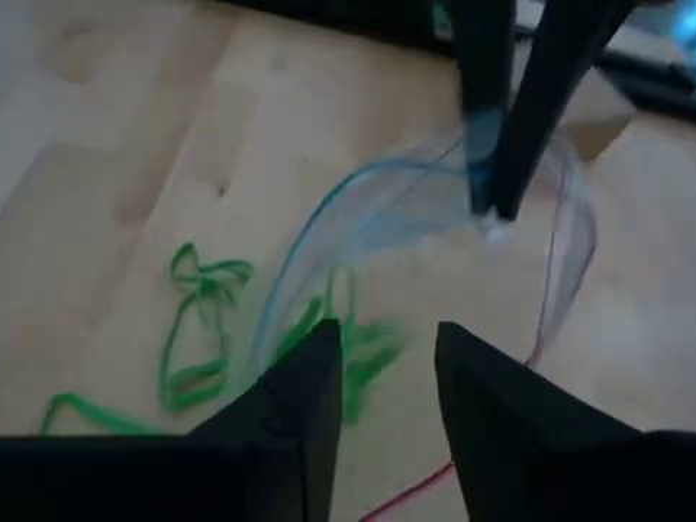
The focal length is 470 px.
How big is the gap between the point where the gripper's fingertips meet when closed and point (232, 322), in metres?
0.182

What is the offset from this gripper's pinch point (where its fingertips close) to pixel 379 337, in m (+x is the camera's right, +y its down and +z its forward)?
(0.010, 0.028, 0.180)

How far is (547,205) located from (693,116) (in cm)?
26.9

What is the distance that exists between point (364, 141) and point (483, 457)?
0.337m

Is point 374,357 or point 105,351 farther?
point 374,357

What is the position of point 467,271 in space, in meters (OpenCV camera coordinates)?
(0.084, 0.008, 0.333)

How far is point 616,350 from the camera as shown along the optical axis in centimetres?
32.3

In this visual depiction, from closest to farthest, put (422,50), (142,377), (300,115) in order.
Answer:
(142,377) < (300,115) < (422,50)

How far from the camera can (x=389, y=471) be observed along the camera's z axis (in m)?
0.246

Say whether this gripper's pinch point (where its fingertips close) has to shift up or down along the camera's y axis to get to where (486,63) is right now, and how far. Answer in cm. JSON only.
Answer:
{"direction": "up", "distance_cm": 6.8}

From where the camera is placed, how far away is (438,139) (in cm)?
40.7

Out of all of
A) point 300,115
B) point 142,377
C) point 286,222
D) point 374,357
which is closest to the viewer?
point 142,377

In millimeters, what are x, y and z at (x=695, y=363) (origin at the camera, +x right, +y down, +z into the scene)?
(245, 72, 331)

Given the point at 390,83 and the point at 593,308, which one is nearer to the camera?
the point at 593,308

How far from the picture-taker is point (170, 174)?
32.4 centimetres

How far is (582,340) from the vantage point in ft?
1.053

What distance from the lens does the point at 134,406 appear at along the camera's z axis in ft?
0.777

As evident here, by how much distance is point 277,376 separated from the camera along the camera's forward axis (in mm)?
76

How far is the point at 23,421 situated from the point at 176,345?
78 millimetres

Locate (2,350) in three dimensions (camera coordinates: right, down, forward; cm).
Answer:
(-17.9, 4.6, 23.8)

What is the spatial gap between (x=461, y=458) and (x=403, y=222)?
10.60 inches

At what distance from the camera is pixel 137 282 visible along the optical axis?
0.902 ft

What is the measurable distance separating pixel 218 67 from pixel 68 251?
0.209 meters

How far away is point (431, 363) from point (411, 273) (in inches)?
2.53

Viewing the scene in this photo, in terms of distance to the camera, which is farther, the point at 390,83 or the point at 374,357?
the point at 390,83

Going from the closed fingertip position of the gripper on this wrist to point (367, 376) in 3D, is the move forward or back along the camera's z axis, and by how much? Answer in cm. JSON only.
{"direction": "forward", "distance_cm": 16.4}

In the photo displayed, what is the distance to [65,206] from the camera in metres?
0.293
